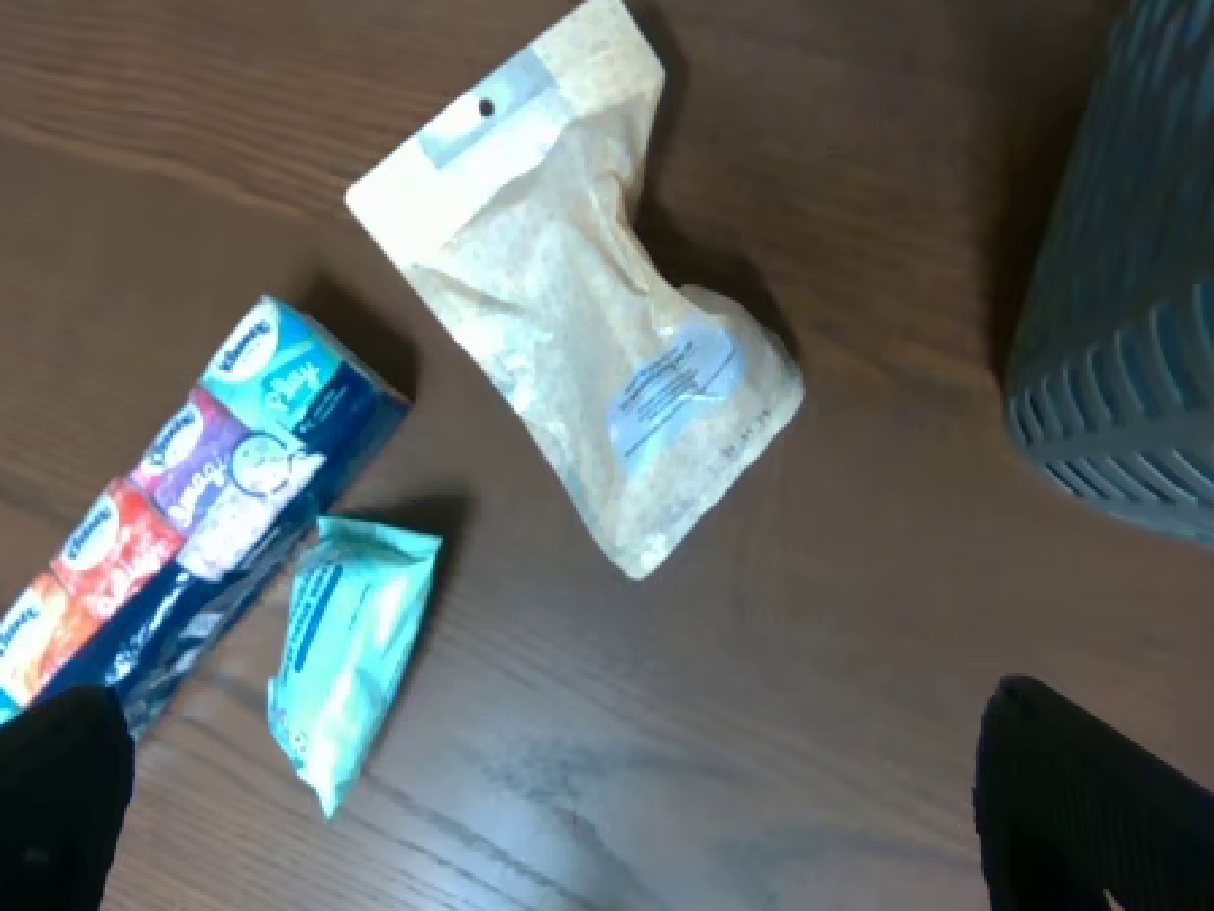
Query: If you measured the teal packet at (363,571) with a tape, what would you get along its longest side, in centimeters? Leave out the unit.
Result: 11.4
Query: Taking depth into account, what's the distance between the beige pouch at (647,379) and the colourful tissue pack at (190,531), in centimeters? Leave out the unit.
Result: 20.4
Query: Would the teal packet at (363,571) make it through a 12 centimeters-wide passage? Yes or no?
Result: Yes.
